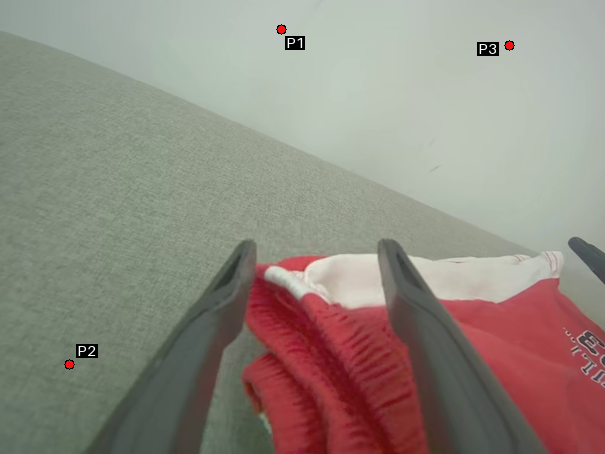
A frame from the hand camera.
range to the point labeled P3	42.1cm
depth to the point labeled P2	10.4cm
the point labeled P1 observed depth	43.1cm
